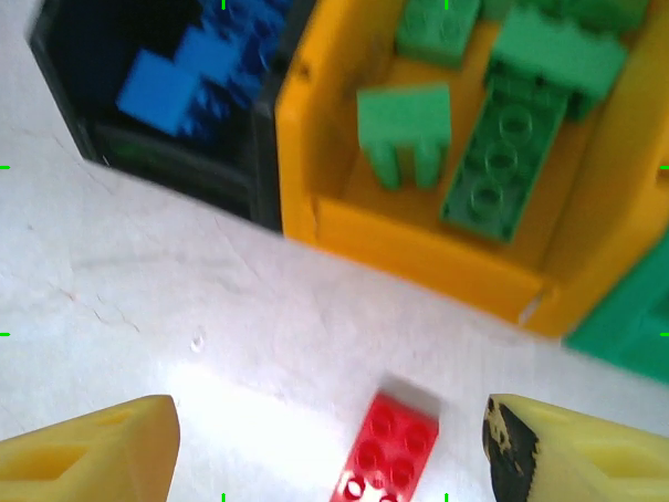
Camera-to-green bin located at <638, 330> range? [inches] 5.8 in
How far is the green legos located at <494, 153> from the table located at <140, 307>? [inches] 7.9 in
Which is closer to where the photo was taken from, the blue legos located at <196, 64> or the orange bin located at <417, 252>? the orange bin
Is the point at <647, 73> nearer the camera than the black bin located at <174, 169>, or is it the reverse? the point at <647, 73>
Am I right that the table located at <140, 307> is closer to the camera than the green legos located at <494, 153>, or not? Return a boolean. false
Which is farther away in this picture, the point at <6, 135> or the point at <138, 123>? the point at <6, 135>
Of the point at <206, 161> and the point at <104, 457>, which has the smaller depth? the point at <104, 457>
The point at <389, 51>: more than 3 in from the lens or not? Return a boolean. true
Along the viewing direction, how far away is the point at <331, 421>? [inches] 8.5 in
